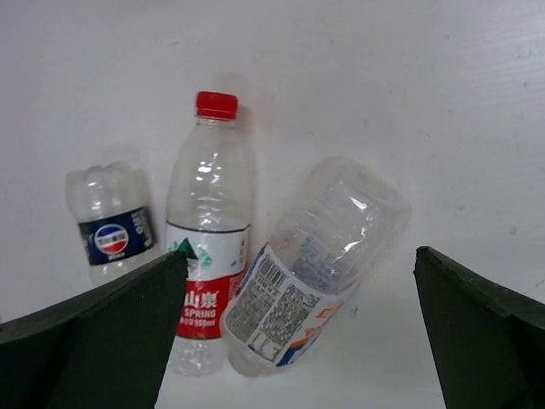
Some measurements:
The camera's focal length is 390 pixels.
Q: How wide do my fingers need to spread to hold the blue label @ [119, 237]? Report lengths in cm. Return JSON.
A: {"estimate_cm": 3.8}
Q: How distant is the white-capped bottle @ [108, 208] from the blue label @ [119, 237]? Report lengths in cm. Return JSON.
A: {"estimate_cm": 2.7}
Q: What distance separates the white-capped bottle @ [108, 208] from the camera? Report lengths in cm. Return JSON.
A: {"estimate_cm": 34.5}
